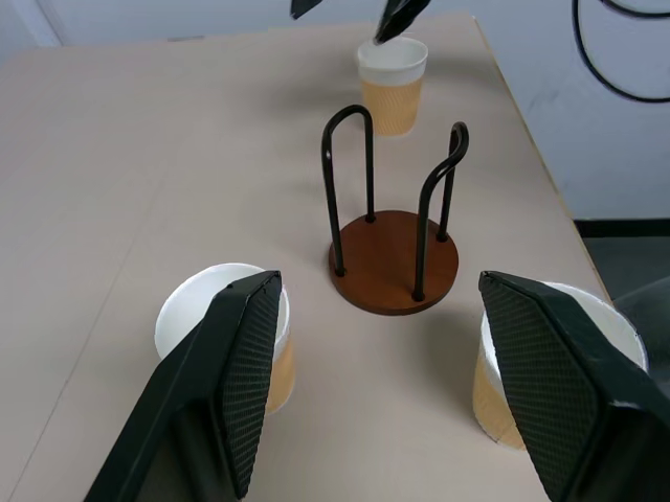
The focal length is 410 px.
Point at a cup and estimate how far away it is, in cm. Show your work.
Pixel: (392, 68)
Edges: (362, 90), (421, 83)
Size in pixels = sqrt((421 - 362)**2 + (90 - 83)**2) = 59 px
Real size ~ 5.9 cm
Depth = focal length * real size / size in pixels = 410 * 5.9 / 59 = 41.0 cm
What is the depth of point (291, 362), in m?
0.25
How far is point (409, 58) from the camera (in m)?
0.41
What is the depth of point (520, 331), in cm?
8.3
